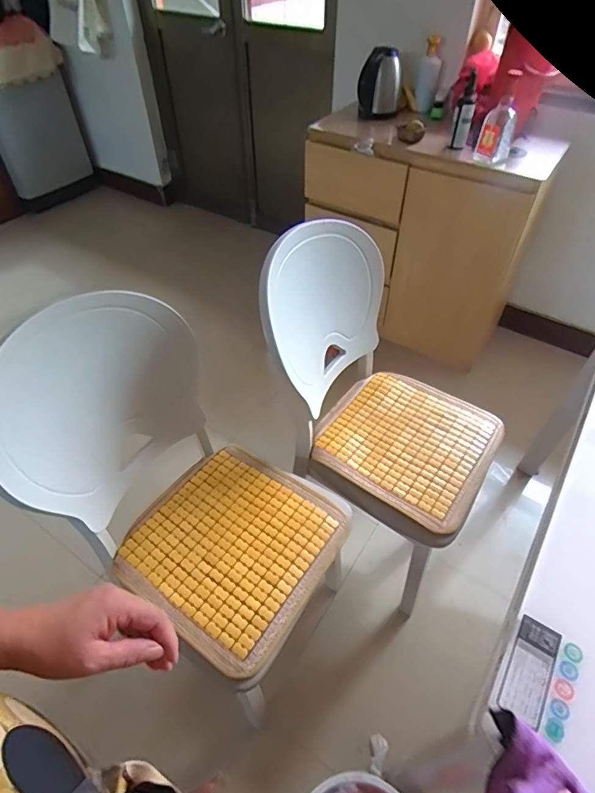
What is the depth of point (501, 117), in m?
1.347
